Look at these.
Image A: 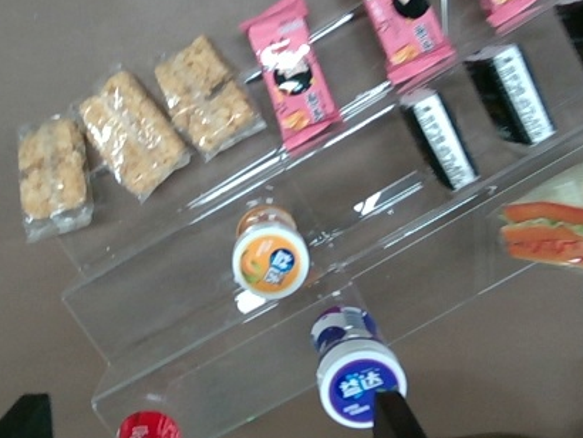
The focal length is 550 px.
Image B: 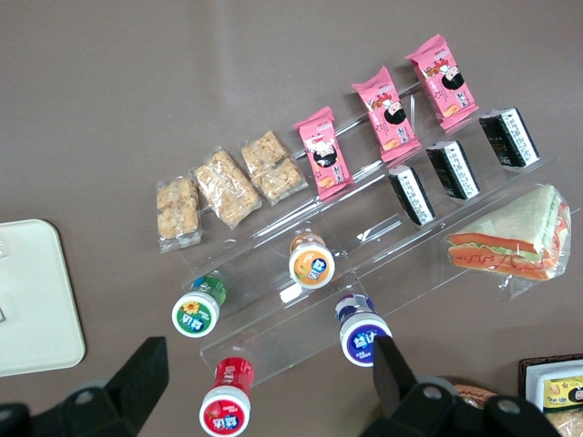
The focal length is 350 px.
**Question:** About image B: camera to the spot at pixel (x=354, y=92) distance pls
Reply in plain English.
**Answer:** Around 55.6 centimeters.

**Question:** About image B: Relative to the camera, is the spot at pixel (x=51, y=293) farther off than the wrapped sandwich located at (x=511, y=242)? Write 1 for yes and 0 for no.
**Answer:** 1

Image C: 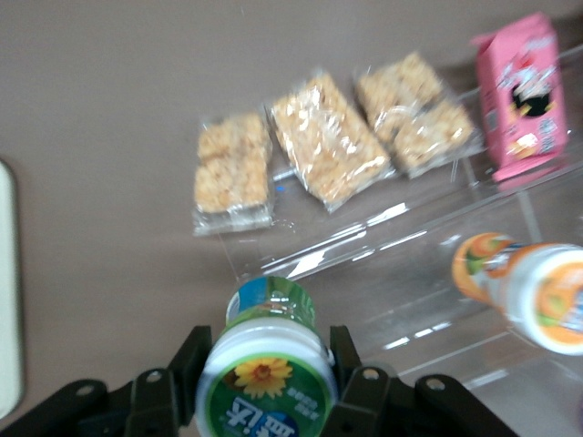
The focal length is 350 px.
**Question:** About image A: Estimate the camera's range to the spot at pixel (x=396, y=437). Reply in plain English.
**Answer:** 11.7 centimeters.

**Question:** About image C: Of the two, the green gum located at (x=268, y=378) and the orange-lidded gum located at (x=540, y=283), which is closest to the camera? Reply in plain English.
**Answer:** The green gum is the nearer one.

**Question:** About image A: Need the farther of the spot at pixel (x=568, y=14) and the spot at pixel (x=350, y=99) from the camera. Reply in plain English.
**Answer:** The farther one is the spot at pixel (x=350, y=99).

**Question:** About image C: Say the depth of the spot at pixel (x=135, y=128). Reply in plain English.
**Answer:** Roughly 33.7 centimeters.

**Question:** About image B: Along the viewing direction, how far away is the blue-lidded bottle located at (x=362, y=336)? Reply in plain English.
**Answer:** About 37.0 centimeters.

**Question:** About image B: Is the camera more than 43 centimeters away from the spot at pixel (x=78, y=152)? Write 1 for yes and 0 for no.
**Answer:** 1

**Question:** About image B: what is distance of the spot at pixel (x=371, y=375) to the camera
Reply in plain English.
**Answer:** Approximately 62.6 centimeters.

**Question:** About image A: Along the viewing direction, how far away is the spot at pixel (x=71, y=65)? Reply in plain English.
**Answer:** Looks like 51.7 centimeters.

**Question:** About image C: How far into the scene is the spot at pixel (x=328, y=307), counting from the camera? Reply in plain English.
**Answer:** 34.8 centimeters or so.

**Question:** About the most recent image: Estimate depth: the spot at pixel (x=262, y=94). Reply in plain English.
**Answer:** Estimated at 33.5 centimeters.

